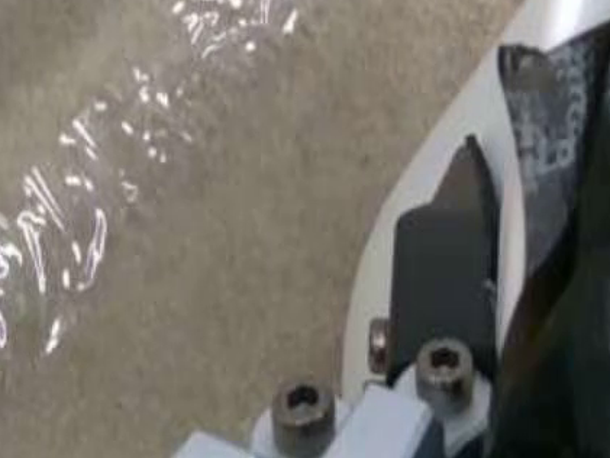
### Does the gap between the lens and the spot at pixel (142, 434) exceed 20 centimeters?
yes

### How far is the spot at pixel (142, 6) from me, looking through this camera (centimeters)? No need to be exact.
The spot at pixel (142, 6) sits about 36 centimeters away.

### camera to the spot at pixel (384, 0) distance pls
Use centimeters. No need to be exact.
Estimated at 40 centimeters.

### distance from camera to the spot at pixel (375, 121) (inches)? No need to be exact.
About 15 inches from the camera.

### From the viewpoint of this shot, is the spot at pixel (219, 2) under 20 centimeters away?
no

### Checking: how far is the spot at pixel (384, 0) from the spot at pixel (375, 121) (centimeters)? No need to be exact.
Around 6 centimeters.

